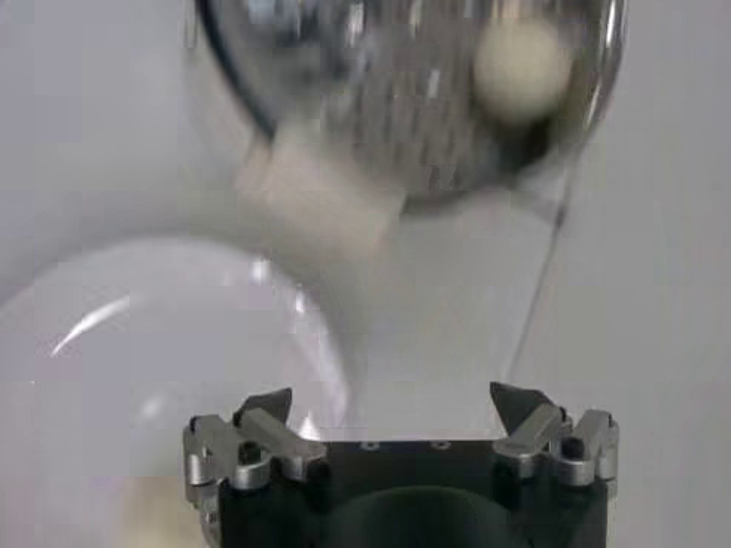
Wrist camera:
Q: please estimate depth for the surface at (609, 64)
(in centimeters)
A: 35.8
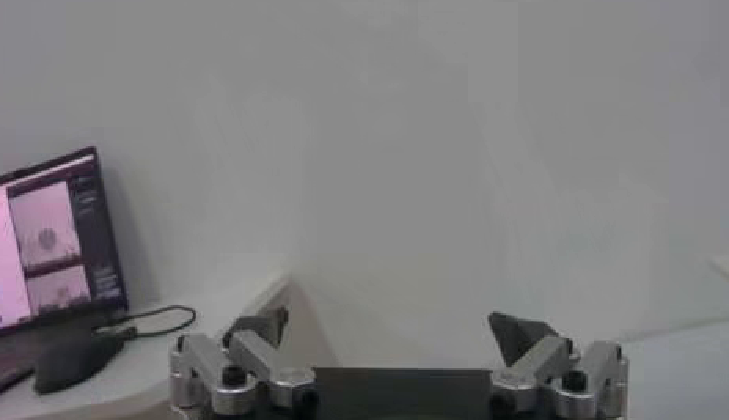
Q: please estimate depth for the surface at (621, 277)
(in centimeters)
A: 66.5
